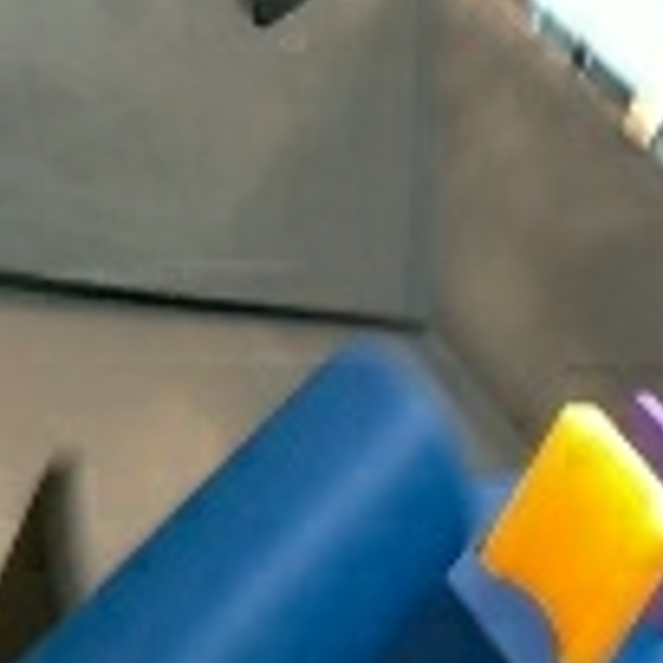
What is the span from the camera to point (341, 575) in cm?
17.3

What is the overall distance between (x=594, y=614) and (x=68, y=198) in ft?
0.773

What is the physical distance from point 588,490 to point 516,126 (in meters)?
0.322

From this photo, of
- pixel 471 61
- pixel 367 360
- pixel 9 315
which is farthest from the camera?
pixel 471 61

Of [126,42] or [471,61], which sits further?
[471,61]

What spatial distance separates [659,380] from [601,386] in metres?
0.034

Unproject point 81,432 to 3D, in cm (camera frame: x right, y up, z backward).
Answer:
(-8.5, -2.6, -36.0)

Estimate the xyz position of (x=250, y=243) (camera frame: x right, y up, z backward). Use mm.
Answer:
(-38, 32, -502)

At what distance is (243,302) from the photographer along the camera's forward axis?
493 millimetres

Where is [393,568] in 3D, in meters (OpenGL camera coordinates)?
(0.011, -0.032, -0.179)

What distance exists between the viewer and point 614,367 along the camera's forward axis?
0.577 m

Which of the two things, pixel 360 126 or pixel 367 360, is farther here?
pixel 360 126

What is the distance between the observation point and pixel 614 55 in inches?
59.14

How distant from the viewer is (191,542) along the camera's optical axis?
0.171 meters

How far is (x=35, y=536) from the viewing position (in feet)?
0.675

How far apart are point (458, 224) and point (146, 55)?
0.804 ft

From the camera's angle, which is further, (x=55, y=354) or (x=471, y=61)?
(x=471, y=61)

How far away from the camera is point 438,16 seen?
2.182ft

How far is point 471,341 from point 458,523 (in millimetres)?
435

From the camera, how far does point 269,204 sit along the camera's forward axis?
51.6 centimetres

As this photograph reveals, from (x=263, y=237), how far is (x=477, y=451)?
0.146m

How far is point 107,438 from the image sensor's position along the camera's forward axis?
0.366 m

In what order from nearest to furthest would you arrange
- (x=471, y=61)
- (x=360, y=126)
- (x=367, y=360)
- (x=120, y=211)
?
(x=367, y=360) < (x=120, y=211) < (x=360, y=126) < (x=471, y=61)
